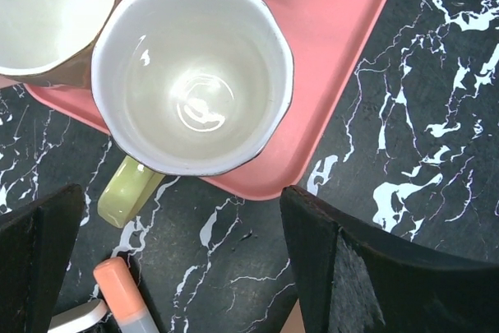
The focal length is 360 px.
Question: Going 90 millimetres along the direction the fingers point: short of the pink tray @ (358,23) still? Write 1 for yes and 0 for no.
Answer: 1

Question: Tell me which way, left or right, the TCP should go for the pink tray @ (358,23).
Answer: Right, I think.

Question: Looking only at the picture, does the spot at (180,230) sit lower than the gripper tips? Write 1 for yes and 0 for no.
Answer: 1.

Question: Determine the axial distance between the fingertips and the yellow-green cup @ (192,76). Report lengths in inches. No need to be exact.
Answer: Still 2 inches.

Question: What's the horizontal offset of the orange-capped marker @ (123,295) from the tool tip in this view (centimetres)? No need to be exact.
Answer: Roughly 4 centimetres left.

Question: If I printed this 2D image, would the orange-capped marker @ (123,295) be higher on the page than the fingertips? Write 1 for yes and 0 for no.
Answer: 0.

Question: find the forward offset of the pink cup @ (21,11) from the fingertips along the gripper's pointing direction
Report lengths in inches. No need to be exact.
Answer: I'd say 3 inches.

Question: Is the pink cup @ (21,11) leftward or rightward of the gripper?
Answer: It's left for the pink cup @ (21,11).

